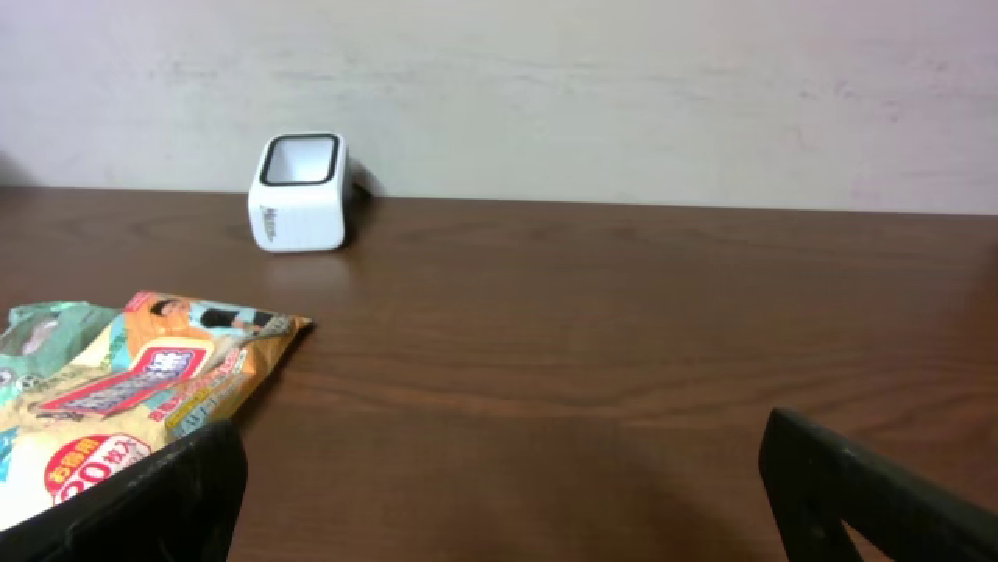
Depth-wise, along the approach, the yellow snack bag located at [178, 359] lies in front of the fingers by 200mm.
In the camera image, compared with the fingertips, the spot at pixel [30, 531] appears lower.
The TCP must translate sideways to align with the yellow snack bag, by 205mm left.
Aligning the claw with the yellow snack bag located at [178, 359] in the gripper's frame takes 205mm left and 111mm down.
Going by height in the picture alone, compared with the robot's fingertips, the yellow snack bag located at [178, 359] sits higher.
